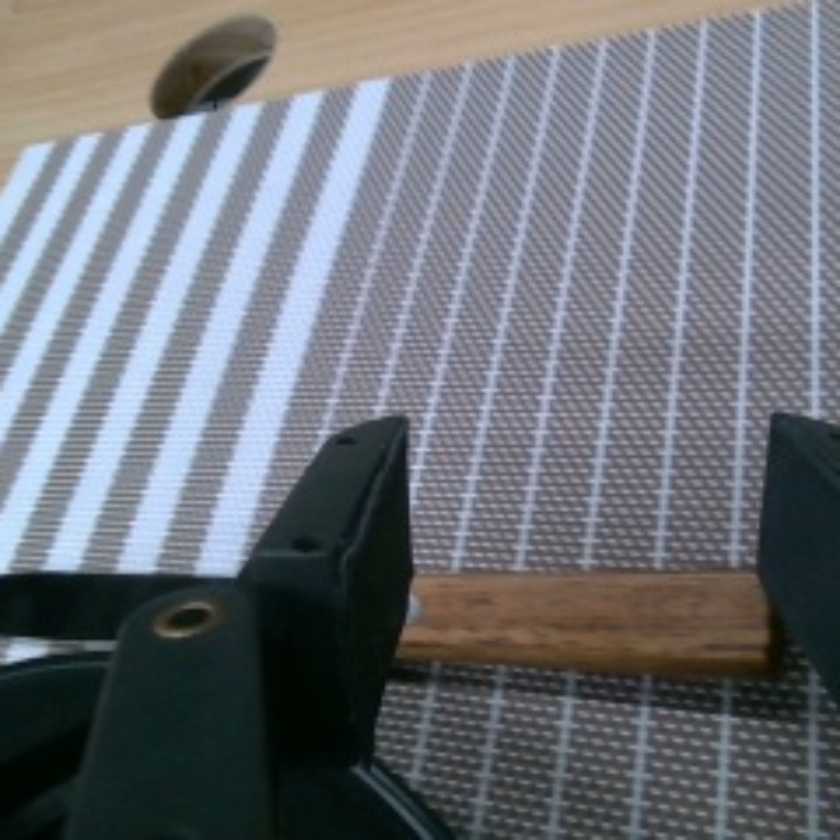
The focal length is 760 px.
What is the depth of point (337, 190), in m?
0.20
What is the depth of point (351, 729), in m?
0.07
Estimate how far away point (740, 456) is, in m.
0.14
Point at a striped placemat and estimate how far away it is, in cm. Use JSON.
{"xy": [593, 250], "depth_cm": 16.8}
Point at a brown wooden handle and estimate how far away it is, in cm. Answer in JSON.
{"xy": [624, 621], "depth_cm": 12.2}
